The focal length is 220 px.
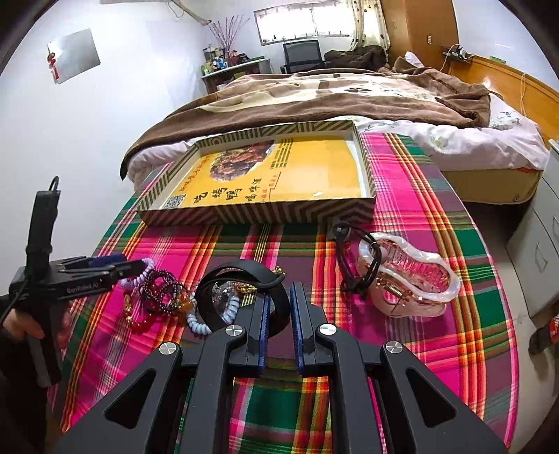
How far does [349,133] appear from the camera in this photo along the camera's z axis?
1.146ft

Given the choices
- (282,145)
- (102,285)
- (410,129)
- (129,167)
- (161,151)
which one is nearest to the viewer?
(102,285)

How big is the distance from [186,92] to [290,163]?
2212mm

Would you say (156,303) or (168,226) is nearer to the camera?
(156,303)

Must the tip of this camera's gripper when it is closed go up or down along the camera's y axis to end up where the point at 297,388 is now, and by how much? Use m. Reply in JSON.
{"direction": "down", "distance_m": 0.074}

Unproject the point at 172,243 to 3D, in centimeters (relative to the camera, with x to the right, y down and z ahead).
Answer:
(-13.8, 1.3, 25.9)

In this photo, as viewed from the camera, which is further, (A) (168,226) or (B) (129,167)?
(B) (129,167)

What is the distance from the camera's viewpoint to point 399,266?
157 millimetres

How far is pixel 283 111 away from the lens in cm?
67.7

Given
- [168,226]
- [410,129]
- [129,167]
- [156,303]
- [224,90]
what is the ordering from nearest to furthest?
[156,303], [168,226], [410,129], [129,167], [224,90]

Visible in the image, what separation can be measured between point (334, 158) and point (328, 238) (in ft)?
0.530

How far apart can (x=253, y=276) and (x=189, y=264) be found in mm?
145

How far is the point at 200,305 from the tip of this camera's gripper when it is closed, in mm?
57

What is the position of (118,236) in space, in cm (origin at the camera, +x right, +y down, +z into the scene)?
(-28.0, 0.5, 30.4)

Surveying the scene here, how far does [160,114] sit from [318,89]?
4.701ft

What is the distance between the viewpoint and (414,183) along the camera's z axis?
0.796 feet

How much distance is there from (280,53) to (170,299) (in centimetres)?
286.5

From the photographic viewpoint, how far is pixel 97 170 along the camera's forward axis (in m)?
1.008

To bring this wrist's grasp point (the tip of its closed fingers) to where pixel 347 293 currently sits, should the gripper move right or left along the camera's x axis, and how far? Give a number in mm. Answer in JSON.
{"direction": "right", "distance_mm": 57}

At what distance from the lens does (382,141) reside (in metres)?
0.332

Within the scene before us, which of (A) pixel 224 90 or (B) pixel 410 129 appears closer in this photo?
(B) pixel 410 129

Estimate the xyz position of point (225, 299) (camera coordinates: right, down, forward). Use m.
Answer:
(-0.046, 0.058, 0.181)

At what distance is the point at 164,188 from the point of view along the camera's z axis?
33.6cm

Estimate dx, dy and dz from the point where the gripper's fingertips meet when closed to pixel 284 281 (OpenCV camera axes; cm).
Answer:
(0.5, 0.6, 6.2)

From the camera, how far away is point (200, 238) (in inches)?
10.02

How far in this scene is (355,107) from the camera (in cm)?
62.3

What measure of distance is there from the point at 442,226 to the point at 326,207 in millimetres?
137
